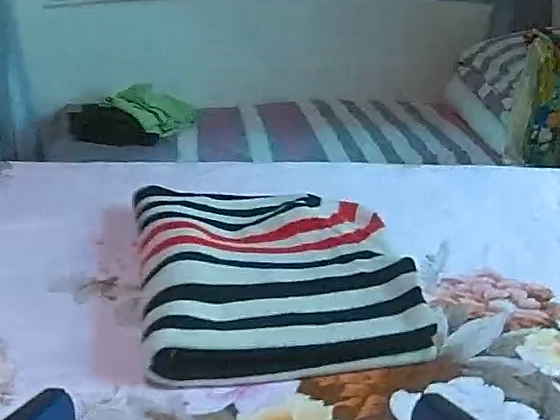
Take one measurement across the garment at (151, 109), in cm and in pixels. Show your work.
Actual size ≈ 23.1 cm
Endpoints: (117, 93), (186, 126)
Apparent size = √((186 - 117)² + (126 - 93)²) = 76 px
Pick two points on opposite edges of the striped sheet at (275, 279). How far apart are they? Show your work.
Actual size ≈ 20.8 cm
Endpoints: (141, 287), (416, 271)
Apparent size = √((416 - 141)² + (287 - 271)²) = 275 px
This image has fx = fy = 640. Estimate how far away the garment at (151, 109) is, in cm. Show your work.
Depth = focal length · actual size / apparent size = 640 · 23.1 / 76 = 194.5 cm
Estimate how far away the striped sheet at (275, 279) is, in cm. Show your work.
Depth = focal length · actual size / apparent size = 640 · 20.8 / 275 = 48.4 cm
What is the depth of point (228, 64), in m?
2.133
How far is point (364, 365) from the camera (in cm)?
43.6
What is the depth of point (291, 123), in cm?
193.6
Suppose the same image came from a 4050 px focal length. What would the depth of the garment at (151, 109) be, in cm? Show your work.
Depth = focal length · actual size / apparent size = 4050 · 23.1 / 76 = 1231.0 cm
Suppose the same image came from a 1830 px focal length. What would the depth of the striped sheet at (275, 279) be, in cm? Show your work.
Depth = focal length · actual size / apparent size = 1830 · 20.8 / 275 = 138.4 cm
